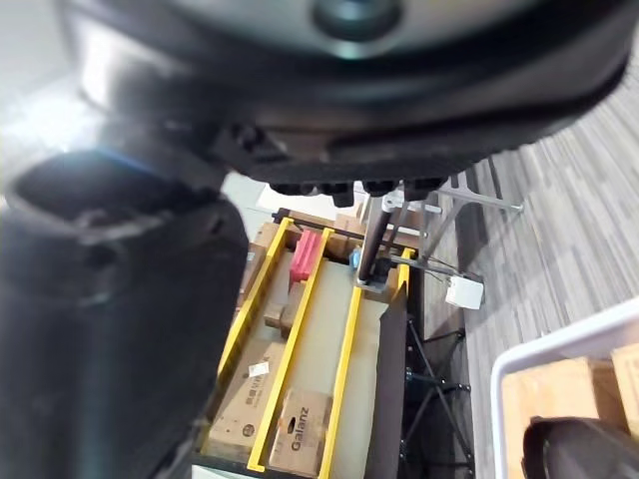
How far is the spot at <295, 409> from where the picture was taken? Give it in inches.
Close to 60 inches.
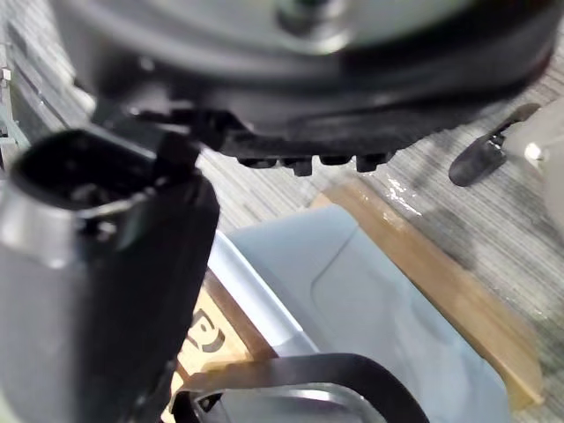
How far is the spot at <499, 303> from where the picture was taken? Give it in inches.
Close to 24 inches.
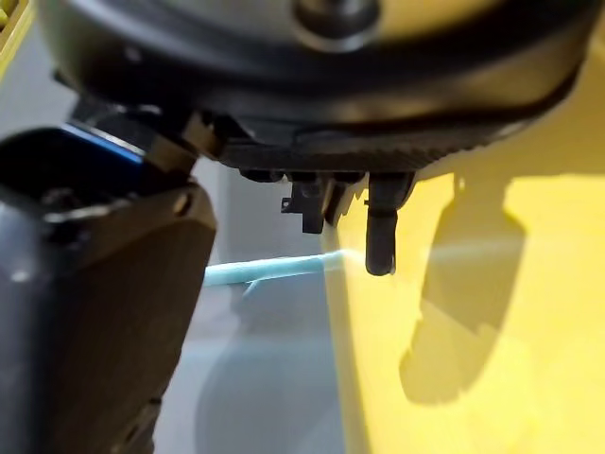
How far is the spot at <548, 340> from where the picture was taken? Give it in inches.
Close to 4 inches.
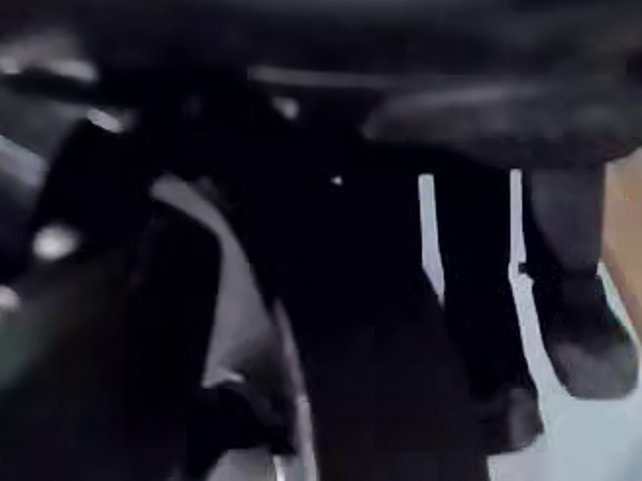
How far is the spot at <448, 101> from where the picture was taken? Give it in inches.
Close to 2 inches.
